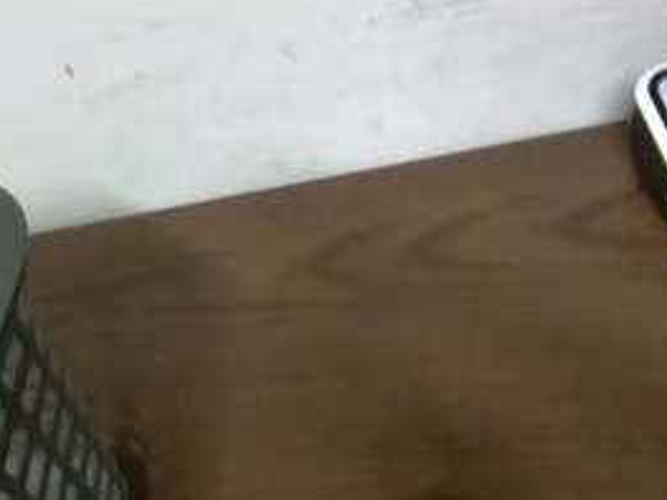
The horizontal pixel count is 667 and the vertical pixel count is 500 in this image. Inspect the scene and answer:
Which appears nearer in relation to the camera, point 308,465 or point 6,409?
point 6,409

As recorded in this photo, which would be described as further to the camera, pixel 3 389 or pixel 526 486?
pixel 526 486

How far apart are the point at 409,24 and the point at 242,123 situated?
15.6 cm

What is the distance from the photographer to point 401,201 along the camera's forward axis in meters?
0.714

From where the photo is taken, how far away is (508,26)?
25.71 inches

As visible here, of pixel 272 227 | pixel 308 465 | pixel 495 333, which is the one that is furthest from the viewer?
pixel 272 227

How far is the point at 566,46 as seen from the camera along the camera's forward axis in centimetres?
66.9

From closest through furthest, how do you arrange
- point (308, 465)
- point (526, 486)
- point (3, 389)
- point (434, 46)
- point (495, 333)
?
point (3, 389)
point (526, 486)
point (308, 465)
point (495, 333)
point (434, 46)

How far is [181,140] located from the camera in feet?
2.347

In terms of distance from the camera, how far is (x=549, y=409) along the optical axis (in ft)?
1.866

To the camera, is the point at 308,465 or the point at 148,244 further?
the point at 148,244

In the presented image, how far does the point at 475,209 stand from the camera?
2.274ft

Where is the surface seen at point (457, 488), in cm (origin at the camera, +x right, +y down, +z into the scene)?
(7.8, 15.5, 54.4)

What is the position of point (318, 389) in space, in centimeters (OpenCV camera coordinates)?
(-1.3, 10.3, 61.1)

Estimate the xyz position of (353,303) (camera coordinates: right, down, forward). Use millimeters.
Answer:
(13, 42, 657)

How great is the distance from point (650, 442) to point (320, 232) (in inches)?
11.74

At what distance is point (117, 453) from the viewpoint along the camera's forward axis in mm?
607

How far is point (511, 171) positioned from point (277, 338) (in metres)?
0.235

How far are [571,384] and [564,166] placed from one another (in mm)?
201

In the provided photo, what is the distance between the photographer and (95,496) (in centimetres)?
46.4

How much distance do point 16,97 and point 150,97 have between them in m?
0.115

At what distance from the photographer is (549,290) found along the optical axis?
0.630 metres

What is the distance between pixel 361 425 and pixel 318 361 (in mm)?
65
